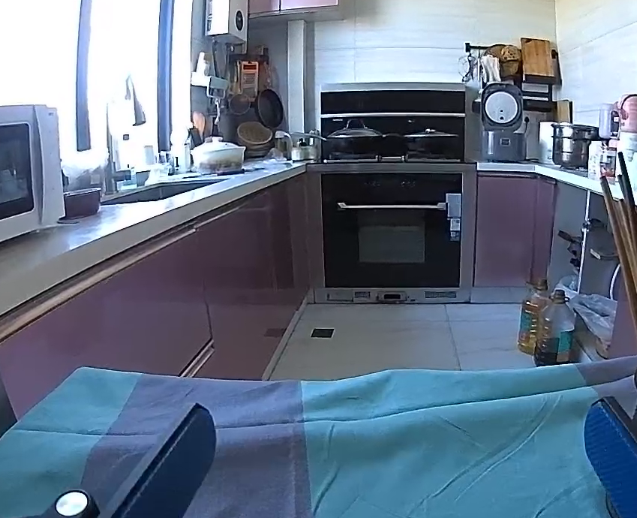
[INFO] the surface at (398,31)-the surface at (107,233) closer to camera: the surface at (107,233)
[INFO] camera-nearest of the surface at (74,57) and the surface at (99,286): the surface at (99,286)
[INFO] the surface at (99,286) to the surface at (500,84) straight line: 8 feet
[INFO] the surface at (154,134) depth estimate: 7 feet
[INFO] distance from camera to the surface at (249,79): 9 feet
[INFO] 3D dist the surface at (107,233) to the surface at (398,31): 8 feet
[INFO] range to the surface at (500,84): 8 feet
